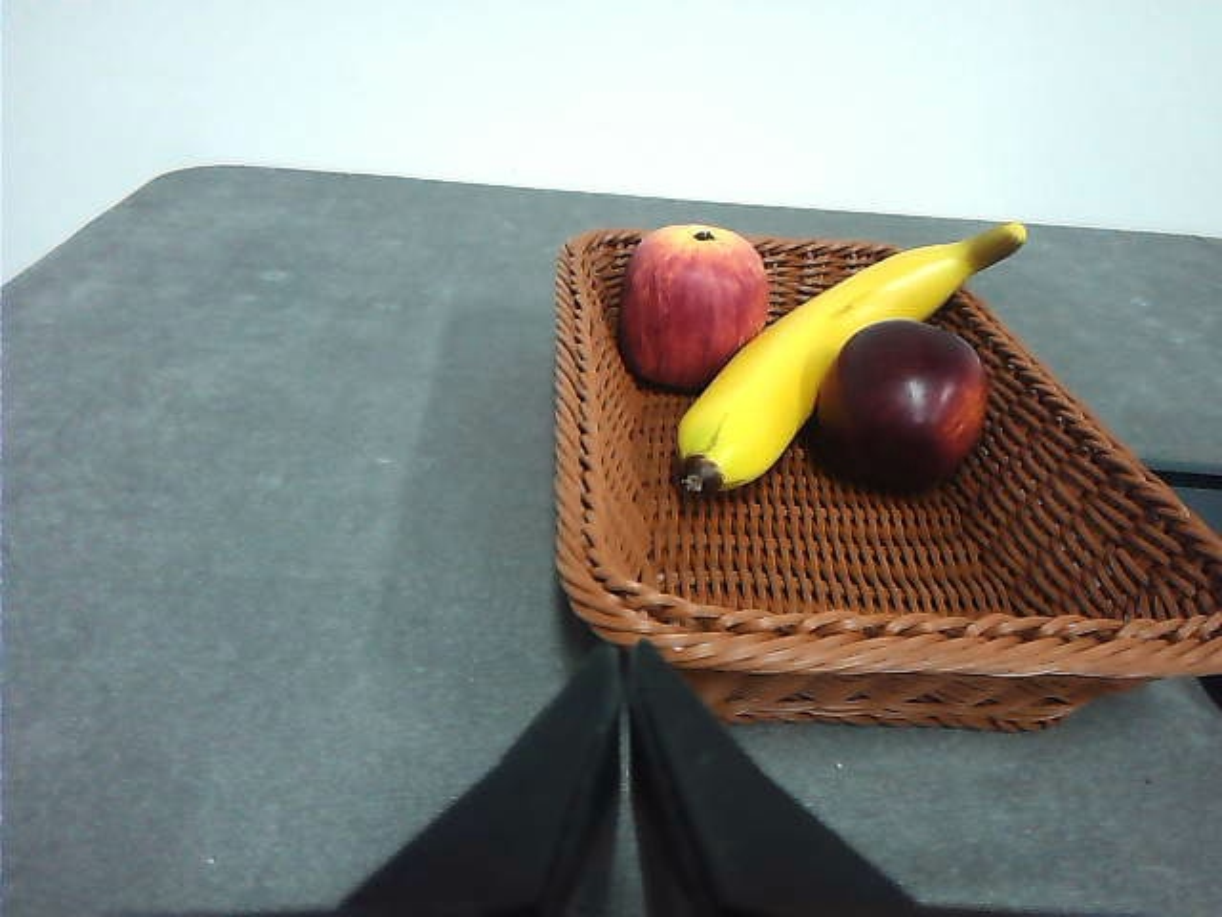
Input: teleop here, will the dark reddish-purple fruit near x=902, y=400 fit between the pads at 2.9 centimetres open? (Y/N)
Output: N.
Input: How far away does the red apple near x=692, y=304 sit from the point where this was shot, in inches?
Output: 15.0
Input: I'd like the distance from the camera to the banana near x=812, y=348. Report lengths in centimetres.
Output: 37.0
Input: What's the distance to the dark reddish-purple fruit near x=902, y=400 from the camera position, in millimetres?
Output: 328
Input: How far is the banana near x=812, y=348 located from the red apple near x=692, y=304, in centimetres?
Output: 5.6
